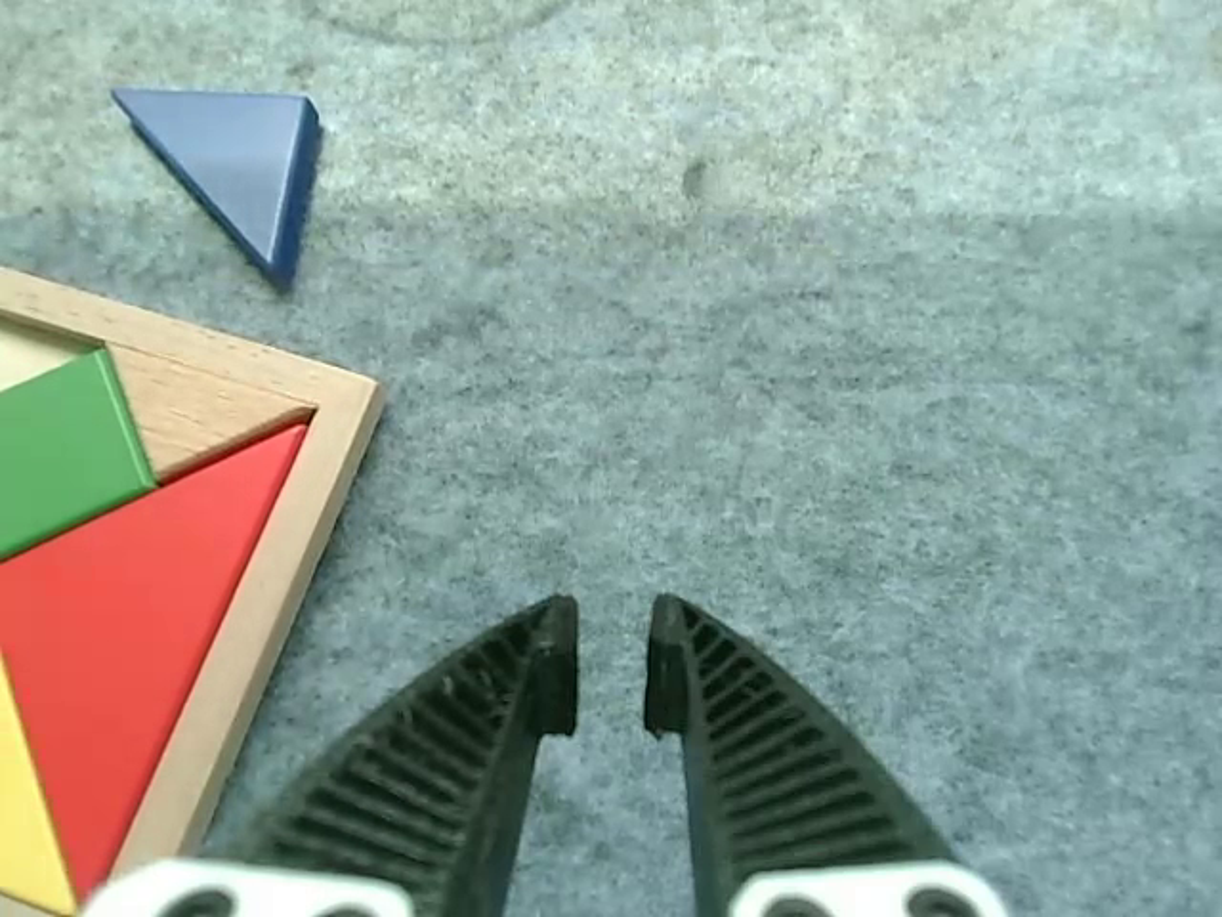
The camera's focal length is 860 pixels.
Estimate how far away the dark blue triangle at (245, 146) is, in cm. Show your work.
Physical span ≈ 3.4 cm
Opposite edges: (192, 195), (301, 96)
Apparent span = √((301 − 192)² + (195 − 96)²) = 147 px
Distance from the camera = focal length × physical span / apparent span = 860 × 3.4 / 147 = 19.9 cm
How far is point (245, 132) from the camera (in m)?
0.198
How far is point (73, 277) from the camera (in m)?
0.197
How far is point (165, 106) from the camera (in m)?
0.200
